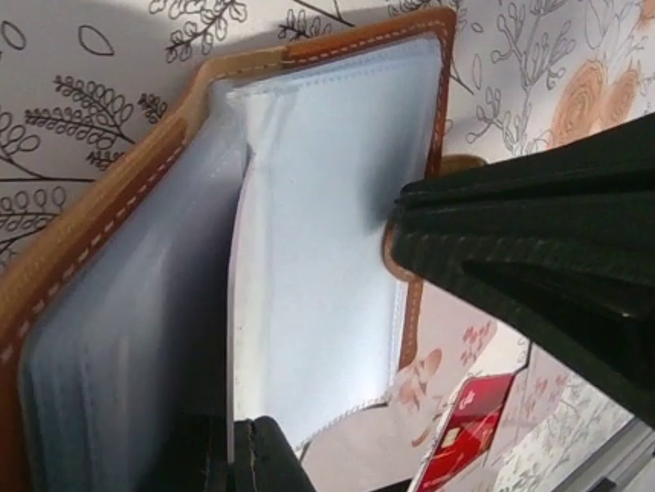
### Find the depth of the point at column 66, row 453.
Approximately 6.8 cm

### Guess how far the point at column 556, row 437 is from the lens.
Approximately 43.4 cm

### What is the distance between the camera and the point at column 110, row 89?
Approximately 9.9 cm

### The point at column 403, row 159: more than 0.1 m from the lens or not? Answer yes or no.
Yes

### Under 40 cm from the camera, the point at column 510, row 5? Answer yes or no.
Yes

